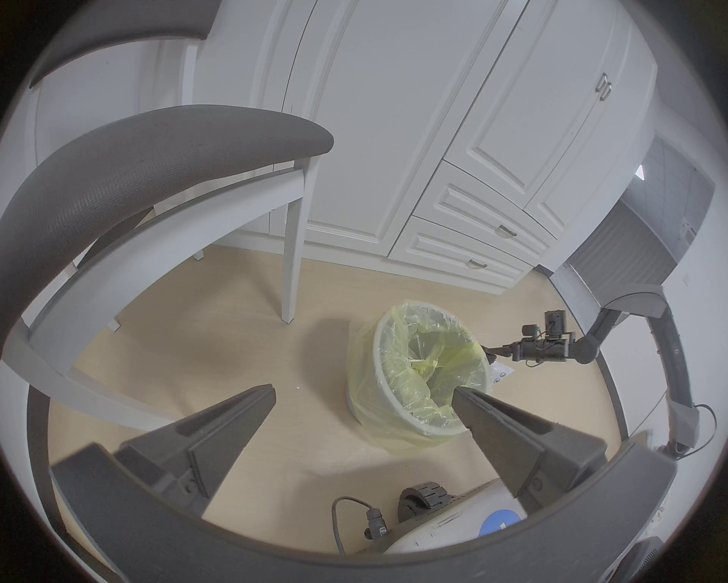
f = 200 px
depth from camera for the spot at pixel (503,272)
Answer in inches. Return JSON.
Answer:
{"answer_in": 32.8}
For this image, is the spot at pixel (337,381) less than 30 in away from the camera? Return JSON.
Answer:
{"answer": true}
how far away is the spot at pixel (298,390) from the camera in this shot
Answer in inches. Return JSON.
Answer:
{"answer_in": 15.9}
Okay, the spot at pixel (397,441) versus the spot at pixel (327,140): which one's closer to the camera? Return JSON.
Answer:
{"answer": "spot at pixel (327,140)"}
